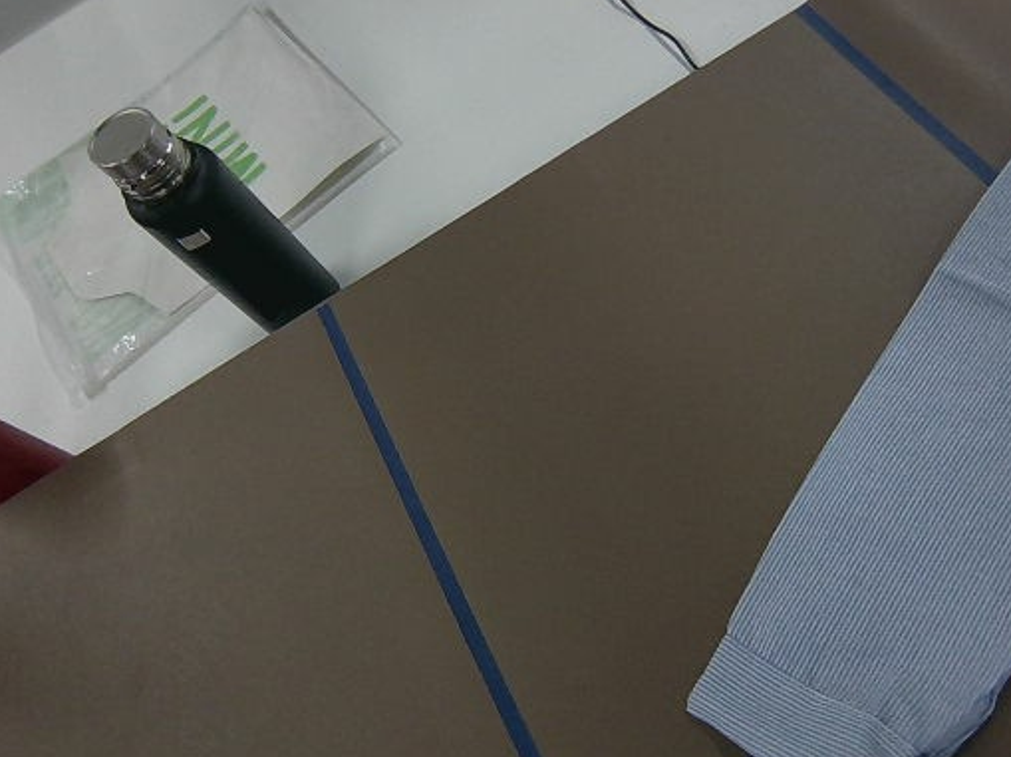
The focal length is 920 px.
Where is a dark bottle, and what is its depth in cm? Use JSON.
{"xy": [187, 199], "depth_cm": 63.3}
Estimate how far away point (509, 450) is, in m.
0.56
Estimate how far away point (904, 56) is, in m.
0.62
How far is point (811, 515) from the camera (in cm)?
49.6
